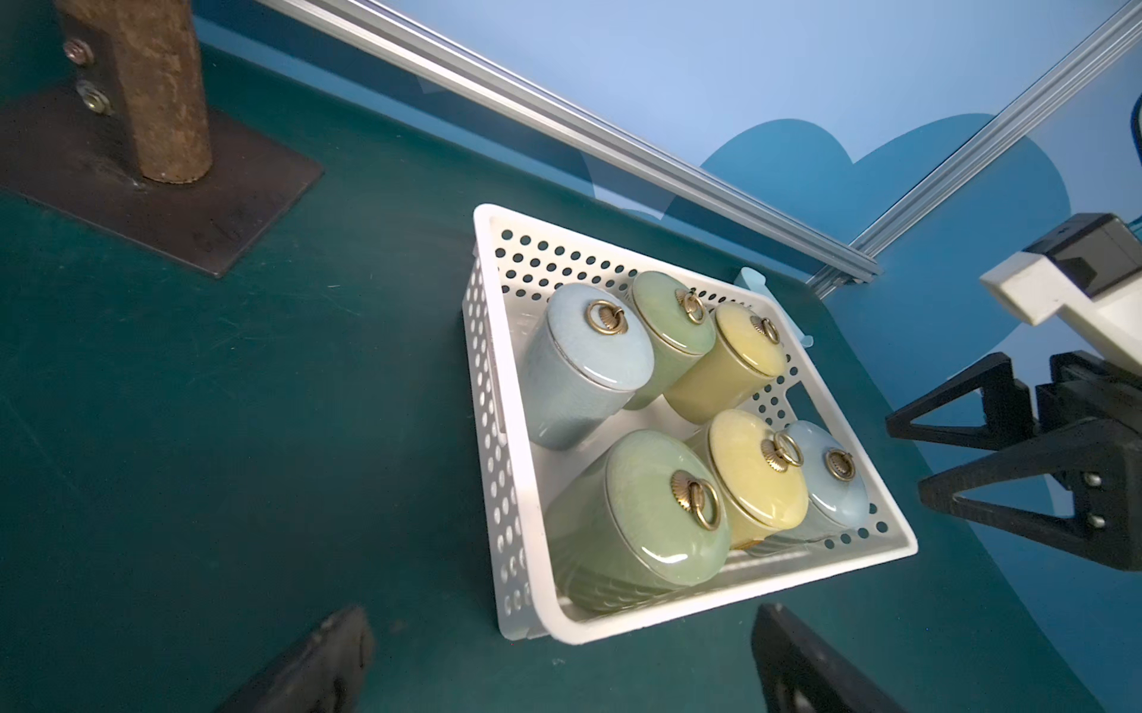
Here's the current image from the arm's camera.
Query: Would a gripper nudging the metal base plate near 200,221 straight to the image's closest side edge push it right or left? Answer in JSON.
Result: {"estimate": "left"}
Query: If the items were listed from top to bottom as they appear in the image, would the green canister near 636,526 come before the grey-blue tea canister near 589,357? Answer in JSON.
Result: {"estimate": "no"}
